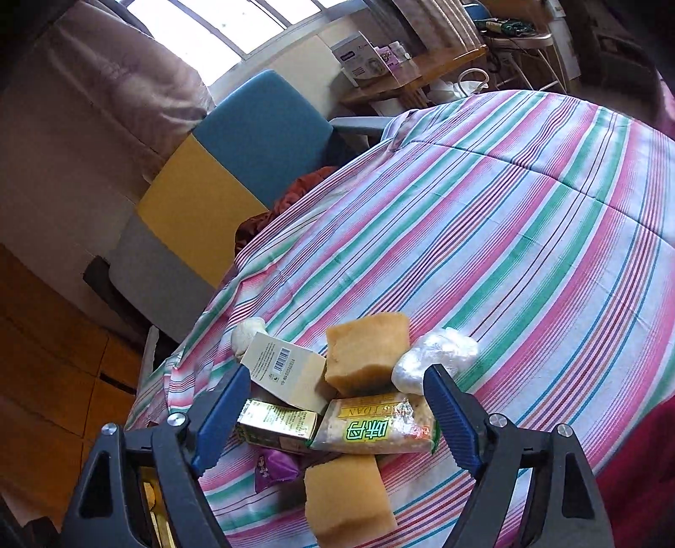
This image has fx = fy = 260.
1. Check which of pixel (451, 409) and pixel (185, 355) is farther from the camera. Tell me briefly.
Pixel (185, 355).
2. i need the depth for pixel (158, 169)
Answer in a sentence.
The depth is 81.4 cm.
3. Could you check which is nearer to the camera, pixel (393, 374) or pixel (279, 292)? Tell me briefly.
Looks like pixel (393, 374).
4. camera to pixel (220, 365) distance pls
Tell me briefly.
Depth: 35.9 cm.
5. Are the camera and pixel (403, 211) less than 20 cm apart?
no
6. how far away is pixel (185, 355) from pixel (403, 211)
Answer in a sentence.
They're about 47.1 cm apart.
